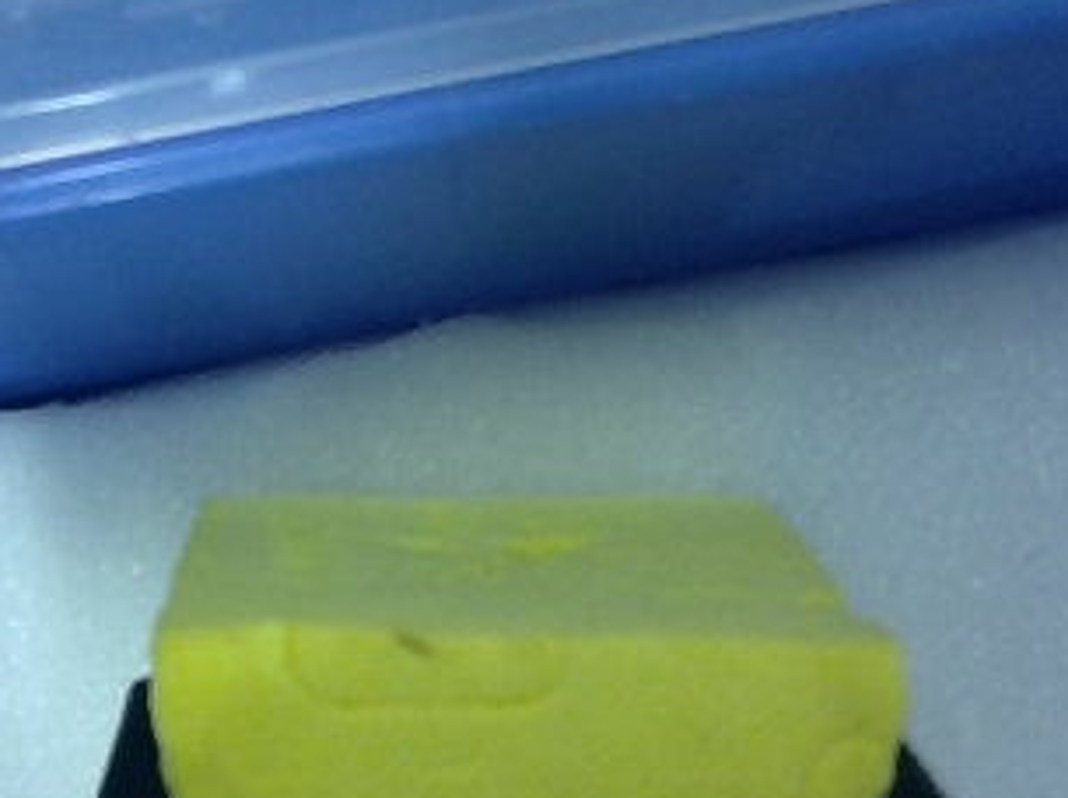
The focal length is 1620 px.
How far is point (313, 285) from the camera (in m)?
0.173
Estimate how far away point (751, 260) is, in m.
0.186
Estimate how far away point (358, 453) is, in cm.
18.4
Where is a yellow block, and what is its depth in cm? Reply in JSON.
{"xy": [523, 757], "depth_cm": 12.7}
